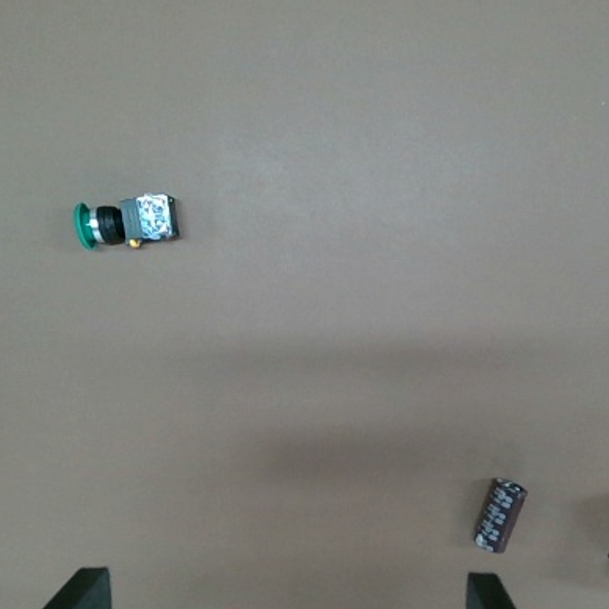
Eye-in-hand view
Operator: Splitting the photo down the middle, which half would be wrong to throw away if the small dark cylinder at pixel <501, 512> is needed, right or left?
Robot: right
Operator: Held up as a printed transparency and seen from its reverse side, which side of the green-capped button at pixel <122, 223> would the small dark cylinder at pixel <501, 512> be on, left or right?
Robot: left
